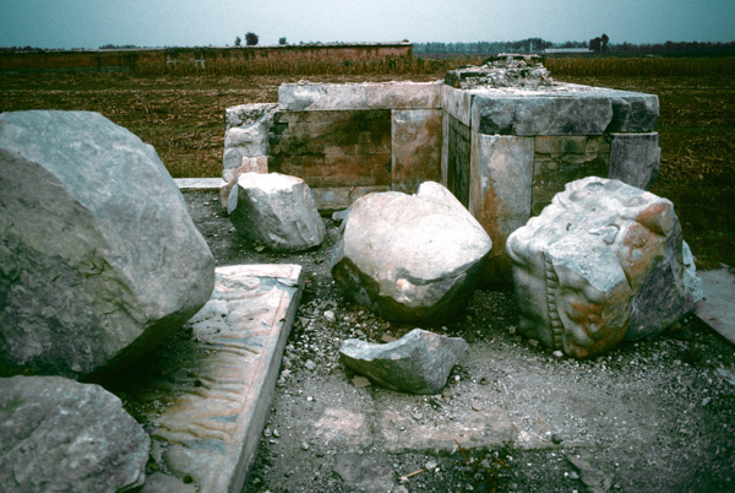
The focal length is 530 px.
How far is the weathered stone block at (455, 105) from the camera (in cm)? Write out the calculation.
Opposite edges: (443, 84), (469, 126)
Real size ≈ 45.2 cm
Size in the image = √((469 − 443)² + (126 − 84)²) = 49 px
Depth = focal length × real size ÷ size in the image = 530 × 45.2 ÷ 49 = 488.9 cm
